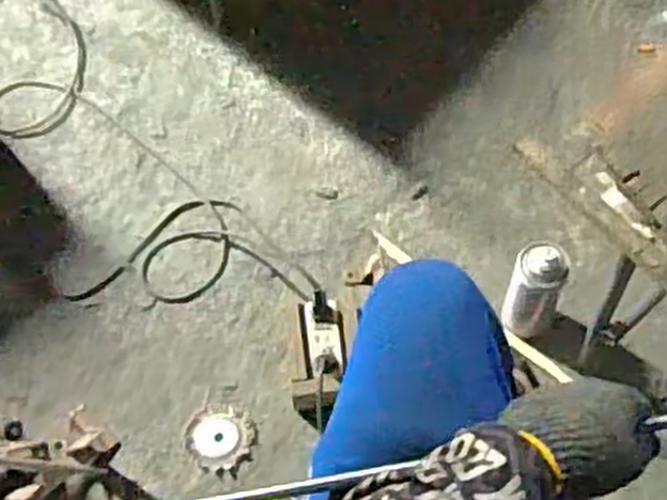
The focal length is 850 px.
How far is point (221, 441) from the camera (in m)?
1.120
